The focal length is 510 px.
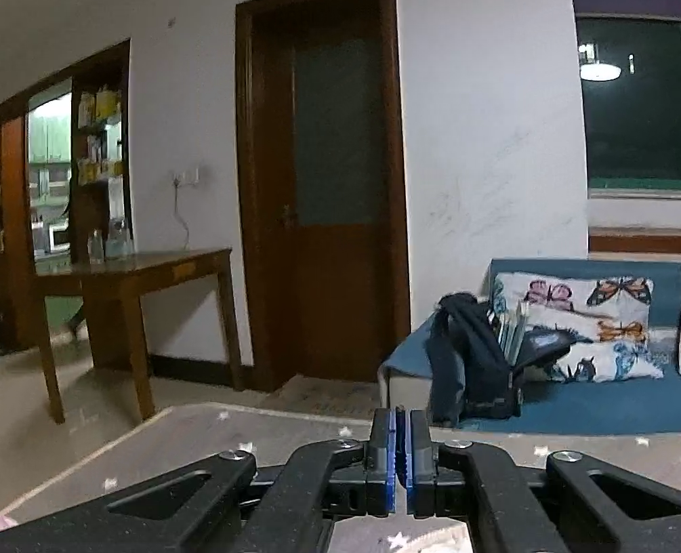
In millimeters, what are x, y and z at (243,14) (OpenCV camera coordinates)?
(-526, -1338, 2304)

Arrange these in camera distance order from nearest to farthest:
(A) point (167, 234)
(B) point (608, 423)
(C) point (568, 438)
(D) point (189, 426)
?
(C) point (568, 438) < (D) point (189, 426) < (B) point (608, 423) < (A) point (167, 234)

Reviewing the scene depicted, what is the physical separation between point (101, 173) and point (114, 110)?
0.444 m

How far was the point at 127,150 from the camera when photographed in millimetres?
2744

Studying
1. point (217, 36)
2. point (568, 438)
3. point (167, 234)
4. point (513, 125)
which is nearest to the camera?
point (568, 438)

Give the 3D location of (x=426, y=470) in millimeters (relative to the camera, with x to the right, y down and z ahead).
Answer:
(18, 42, 101)

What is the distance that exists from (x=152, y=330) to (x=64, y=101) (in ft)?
6.693

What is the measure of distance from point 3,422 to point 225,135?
2.012m

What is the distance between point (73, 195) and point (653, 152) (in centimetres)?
357.6

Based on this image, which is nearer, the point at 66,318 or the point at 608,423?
the point at 608,423

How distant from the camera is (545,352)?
4.100 feet

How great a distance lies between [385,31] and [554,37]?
0.729 meters

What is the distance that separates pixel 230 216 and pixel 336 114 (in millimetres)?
739

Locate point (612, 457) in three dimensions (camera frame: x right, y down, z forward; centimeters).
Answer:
(31.6, 21.2, 50.1)

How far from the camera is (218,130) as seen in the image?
246.8 centimetres

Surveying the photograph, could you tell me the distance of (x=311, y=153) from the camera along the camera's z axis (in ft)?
8.397

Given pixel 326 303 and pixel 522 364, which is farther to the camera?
pixel 326 303

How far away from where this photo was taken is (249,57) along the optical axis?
7.642ft

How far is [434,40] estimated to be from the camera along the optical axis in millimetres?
1972

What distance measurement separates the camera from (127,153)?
274.5cm

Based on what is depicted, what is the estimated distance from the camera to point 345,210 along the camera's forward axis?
251.8 cm

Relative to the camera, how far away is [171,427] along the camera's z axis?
2.291ft

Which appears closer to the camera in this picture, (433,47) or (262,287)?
(433,47)
